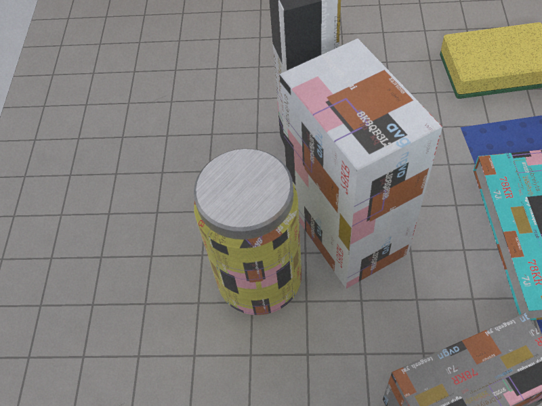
From the viewpoint of this photo, the spot at (467,81) is 0.606 m away.
Relative to the camera, the spot at (209,65) is deeper than the jar at (250,229) by 0.280 m.
The distance of the box at (356,158) from the jar at (250,229) is about 0.082 m.
The distance between the camera and the box at (356,158) comes out to 0.381 m.
The actual distance between the sponge at (494,60) and the spot at (474,134) is close to 0.081 m.
Of the sponge at (494,60) and the spot at (524,346), the one with the larger depth is the sponge at (494,60).
The spot at (467,81) and the spot at (404,9) sit about 0.148 m from each other.
The depth of the spot at (404,9) is 0.705 m.
